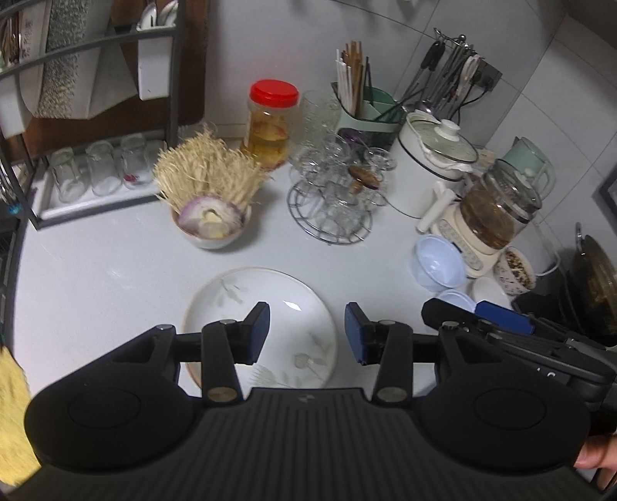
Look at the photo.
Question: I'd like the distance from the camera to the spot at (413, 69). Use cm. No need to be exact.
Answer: 60 centimetres

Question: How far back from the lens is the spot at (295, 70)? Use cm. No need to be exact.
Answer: 51 centimetres

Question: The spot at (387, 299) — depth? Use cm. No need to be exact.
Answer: 47 centimetres

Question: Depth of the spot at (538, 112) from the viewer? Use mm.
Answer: 739 millimetres

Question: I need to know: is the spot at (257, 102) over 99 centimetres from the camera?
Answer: No

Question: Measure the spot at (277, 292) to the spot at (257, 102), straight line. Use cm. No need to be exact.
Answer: 33 centimetres

